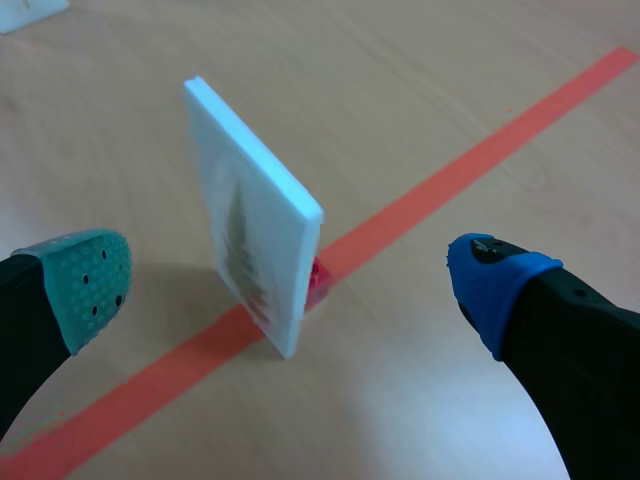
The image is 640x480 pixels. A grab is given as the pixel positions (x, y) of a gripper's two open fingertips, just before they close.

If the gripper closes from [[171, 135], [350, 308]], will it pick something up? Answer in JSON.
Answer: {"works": true}

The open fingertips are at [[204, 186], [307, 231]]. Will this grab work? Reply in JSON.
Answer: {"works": false, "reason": "too_narrow"}

